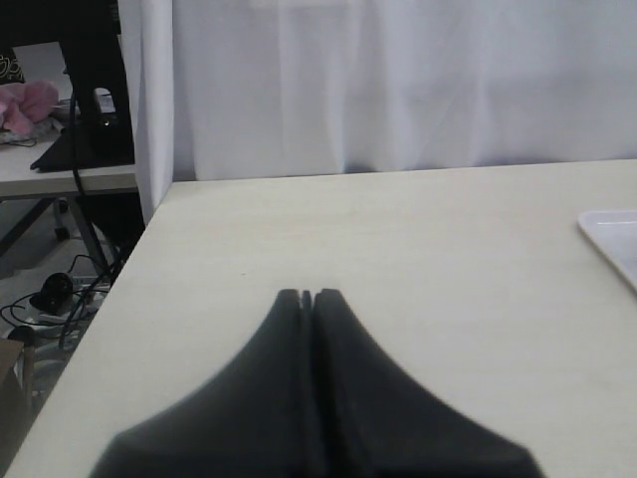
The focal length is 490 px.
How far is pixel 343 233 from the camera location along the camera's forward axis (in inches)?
21.48

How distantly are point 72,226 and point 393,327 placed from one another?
6.300 feet

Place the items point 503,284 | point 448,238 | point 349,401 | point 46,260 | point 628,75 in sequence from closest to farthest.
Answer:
point 349,401 → point 503,284 → point 448,238 → point 628,75 → point 46,260

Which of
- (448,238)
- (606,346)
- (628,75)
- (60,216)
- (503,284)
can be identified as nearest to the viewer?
(606,346)

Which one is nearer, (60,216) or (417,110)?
(417,110)

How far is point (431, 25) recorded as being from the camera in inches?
23.67

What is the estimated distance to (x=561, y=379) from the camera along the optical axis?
0.355m

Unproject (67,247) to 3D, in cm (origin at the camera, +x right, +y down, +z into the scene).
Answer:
(-95.0, 11.6, 188.5)

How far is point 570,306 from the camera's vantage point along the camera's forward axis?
0.424 meters

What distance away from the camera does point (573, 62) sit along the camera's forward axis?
0.633m

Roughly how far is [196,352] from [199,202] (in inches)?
10.52

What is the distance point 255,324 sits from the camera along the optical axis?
42.1 centimetres

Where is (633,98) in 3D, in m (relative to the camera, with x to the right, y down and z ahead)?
(0.421, -0.158, 0.657)

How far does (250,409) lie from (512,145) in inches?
27.49

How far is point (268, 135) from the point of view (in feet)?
2.117

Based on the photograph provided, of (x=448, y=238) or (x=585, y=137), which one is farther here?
(x=585, y=137)

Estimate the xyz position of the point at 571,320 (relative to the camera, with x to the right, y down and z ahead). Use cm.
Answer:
(21.1, 8.5, 40.9)

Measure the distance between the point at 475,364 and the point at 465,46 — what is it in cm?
41.3

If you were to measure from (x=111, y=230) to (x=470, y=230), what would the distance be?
615 mm

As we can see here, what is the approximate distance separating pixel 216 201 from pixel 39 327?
78.6 centimetres

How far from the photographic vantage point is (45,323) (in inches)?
46.88

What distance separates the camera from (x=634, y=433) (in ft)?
1.030

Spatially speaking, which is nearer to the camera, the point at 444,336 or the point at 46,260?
the point at 444,336
